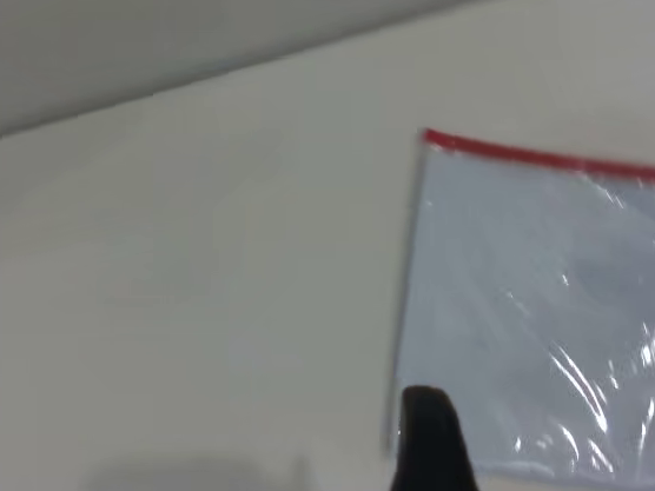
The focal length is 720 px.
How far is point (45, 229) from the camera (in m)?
0.481
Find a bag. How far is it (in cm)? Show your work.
Location: (541, 323)
Opposite edges: (529, 477), (571, 156)
Apparent size = sqrt((571 - 529)^2 + (477 - 156)^2) = 324 px
Real size: about 23.3 cm
Distance from the camera = focal length * real size / apparent size = 720 * 23.3 / 324 = 51.8 cm
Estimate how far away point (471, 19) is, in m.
0.567
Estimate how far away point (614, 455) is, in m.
0.469
